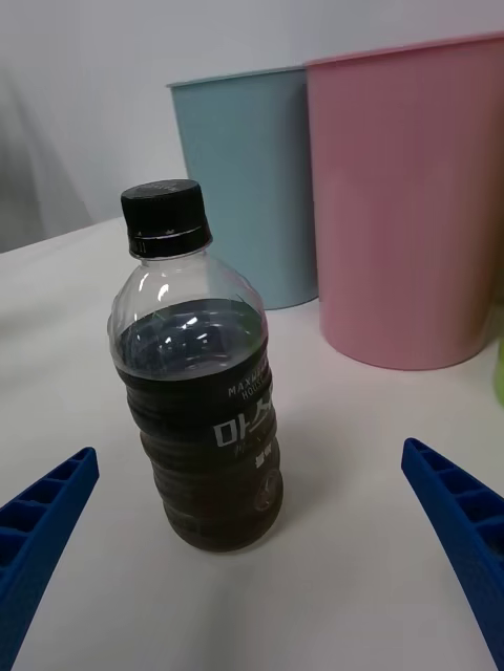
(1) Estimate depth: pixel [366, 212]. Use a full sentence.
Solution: In this image, the depth of pixel [366, 212] is roughly 28.2 cm.
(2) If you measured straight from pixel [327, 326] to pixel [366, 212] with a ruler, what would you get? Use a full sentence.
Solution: distance from pixel [327, 326] to pixel [366, 212] is roughly 12.1 cm
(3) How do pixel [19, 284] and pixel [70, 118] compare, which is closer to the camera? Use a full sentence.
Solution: Looking at pixel [19, 284] and pixel [70, 118], what sits nearer the lens is pixel [19, 284].
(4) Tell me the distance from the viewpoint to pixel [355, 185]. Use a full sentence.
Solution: The camera's distance to pixel [355, 185] comes out to 27.8 cm.
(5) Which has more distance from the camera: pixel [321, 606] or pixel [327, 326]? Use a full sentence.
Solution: Of the pair pixel [327, 326] and pixel [321, 606], the one farther out is pixel [327, 326].
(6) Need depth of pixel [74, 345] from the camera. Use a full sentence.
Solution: The camera is separated from pixel [74, 345] by 43.7 cm.
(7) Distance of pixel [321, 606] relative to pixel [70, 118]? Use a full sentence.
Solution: The direct distance between pixel [70, 118] and pixel [321, 606] works out to 103.9 cm.
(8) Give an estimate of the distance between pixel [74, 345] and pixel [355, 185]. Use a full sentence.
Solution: In the real scene, pixel [74, 345] and pixel [355, 185] are separated by 32.3 cm, point to point.
